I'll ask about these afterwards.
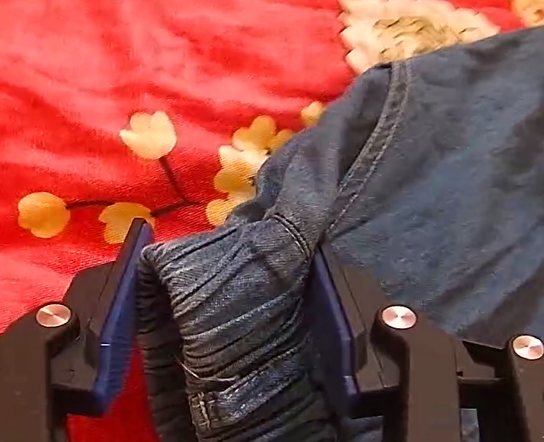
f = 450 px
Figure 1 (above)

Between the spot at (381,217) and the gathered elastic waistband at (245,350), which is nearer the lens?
gathered elastic waistband at (245,350)
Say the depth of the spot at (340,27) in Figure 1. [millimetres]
190
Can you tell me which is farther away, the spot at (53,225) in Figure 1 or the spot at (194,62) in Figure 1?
spot at (194,62) in Figure 1
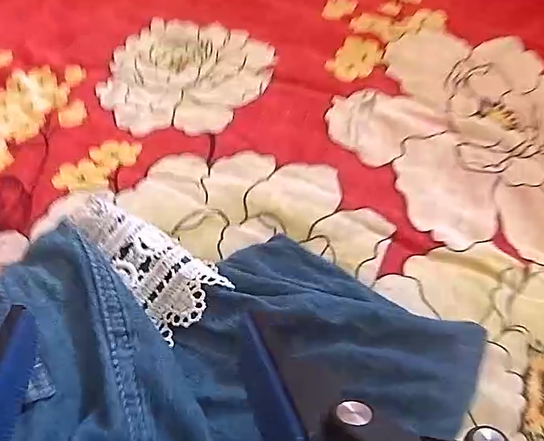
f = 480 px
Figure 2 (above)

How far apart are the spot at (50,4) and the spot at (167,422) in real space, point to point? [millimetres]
346
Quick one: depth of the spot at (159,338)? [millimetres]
152
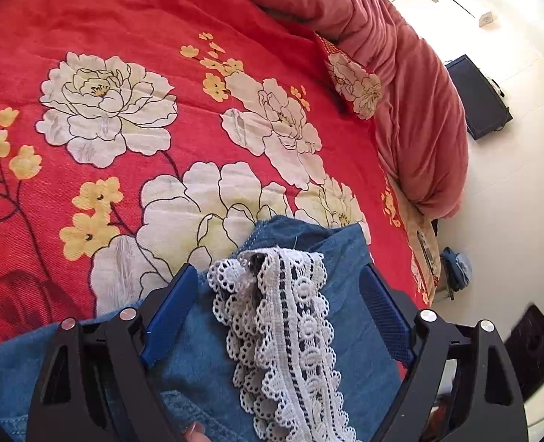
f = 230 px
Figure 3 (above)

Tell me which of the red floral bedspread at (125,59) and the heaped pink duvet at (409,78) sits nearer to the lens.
red floral bedspread
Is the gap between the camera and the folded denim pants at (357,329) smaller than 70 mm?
no
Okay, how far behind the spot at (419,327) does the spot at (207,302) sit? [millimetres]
46
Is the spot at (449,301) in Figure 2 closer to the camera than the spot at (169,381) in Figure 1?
no
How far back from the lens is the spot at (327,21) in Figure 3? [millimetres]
316
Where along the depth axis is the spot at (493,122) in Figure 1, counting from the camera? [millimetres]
163
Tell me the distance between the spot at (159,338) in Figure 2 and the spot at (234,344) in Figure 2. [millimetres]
30
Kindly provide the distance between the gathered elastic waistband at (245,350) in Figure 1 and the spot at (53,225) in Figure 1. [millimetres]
71
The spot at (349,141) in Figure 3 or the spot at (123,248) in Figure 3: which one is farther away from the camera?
spot at (349,141) in Figure 3
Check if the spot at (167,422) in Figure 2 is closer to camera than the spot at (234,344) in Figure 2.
yes
